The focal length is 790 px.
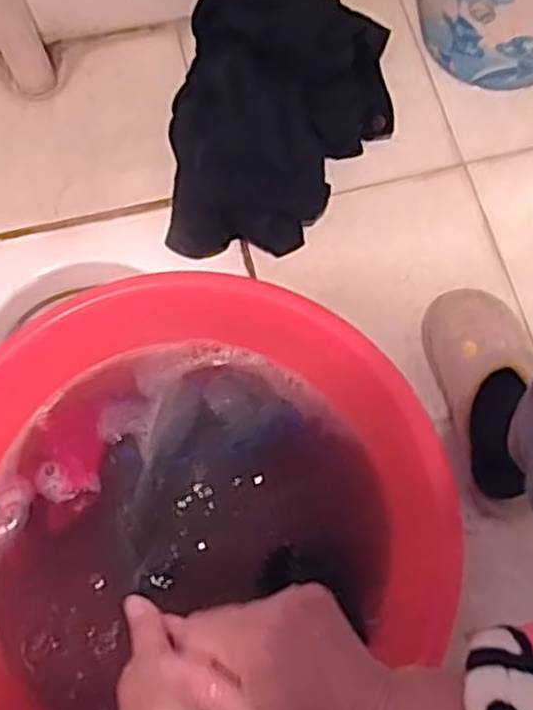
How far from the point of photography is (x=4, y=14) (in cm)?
90.1

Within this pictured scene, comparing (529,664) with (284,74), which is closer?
(529,664)

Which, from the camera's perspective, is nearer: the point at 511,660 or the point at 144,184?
the point at 511,660

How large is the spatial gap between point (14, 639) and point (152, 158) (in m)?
0.563

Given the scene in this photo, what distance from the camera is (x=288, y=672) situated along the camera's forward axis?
39.2 centimetres

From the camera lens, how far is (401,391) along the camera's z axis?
70.5 cm

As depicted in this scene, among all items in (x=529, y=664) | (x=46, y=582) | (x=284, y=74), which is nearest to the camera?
(x=529, y=664)

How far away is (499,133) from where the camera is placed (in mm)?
985

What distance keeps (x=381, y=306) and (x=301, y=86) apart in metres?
0.263

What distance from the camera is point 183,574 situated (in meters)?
0.760

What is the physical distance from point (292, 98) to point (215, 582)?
20.25 inches

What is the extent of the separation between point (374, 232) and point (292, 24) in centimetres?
26.3

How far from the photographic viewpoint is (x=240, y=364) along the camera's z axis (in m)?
0.818

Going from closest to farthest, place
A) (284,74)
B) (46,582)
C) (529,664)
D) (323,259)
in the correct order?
(529,664), (46,582), (284,74), (323,259)

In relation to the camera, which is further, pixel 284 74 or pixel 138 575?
pixel 284 74

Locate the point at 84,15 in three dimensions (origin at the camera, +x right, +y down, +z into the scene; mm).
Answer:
(-241, -450, 1039)

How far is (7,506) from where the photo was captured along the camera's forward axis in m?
0.773

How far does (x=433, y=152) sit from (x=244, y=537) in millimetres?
536

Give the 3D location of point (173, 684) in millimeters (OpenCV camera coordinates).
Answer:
(-47, 166, 403)

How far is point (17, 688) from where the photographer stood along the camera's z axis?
71.6 centimetres

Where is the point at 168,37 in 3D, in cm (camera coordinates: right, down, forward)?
(-12.9, -42.1, 103.7)

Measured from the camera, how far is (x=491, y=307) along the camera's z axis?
2.826ft

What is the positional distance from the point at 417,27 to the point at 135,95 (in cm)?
39.6
